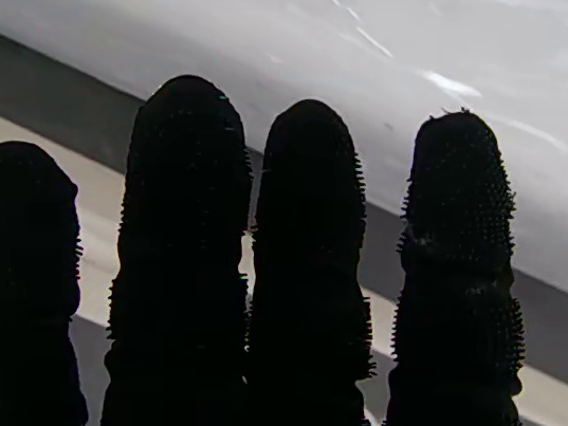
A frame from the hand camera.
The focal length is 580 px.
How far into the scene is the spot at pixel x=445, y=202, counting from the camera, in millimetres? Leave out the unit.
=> 92
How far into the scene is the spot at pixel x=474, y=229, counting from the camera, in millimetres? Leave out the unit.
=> 93
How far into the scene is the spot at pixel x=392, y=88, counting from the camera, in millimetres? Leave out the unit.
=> 239
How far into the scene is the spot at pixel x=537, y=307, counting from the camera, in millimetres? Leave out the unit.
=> 475
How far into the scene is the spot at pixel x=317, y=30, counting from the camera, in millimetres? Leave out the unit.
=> 215
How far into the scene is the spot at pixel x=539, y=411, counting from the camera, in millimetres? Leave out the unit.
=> 480
